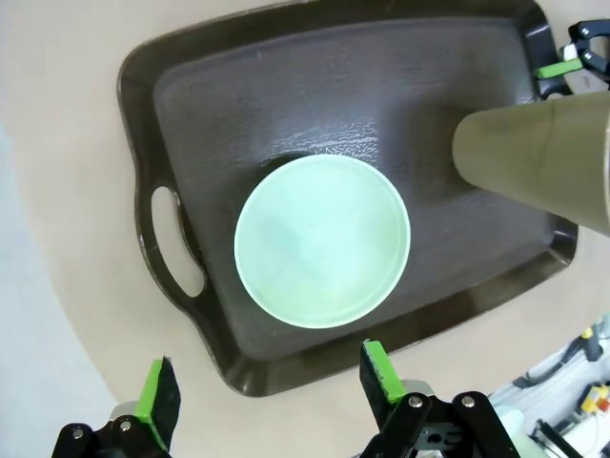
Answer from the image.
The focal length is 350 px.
[INFO] lens-to-bowl distance (centimetres): 24.8
[INFO] the bowl width (centimetres): 11.5
